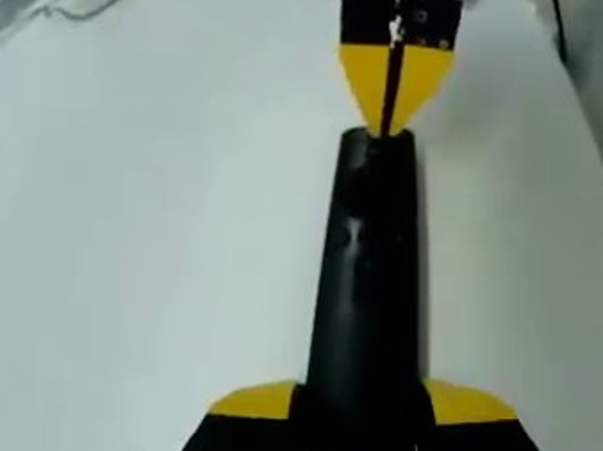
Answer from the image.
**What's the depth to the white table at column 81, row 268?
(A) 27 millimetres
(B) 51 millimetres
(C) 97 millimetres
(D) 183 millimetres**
D

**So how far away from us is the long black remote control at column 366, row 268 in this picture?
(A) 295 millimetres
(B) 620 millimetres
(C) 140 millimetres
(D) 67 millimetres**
C

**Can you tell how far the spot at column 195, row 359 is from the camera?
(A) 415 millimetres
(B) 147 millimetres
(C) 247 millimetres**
B

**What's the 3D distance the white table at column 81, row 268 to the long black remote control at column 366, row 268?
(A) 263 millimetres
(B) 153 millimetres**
B

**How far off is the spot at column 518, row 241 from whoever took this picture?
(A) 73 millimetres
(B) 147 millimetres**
B

